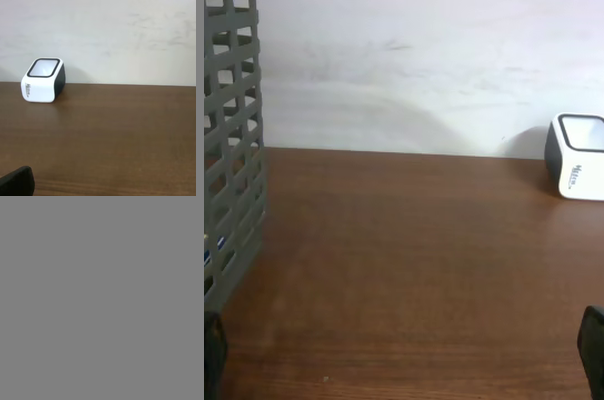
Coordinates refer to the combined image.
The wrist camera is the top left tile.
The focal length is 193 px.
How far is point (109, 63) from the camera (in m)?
0.61
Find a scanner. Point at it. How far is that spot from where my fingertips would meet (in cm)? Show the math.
Where the fingertips would meet: pixel (125, 177), depth ≈ 9.5 cm
Scanner: pixel (43, 80), depth ≈ 49.7 cm
Ahead = object depth - fingertip depth = 49.7 - 9.5 = 40.2 cm
Right of the fingertips ≈ -21.3 cm
Down from the fingertips ≈ -10.1 cm
Distance = √(ahead² + right² + down²) = √(40.2² + (-21.3)² + (-10.1)²) = 46.6 cm
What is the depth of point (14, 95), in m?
0.56
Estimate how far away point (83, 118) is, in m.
0.46
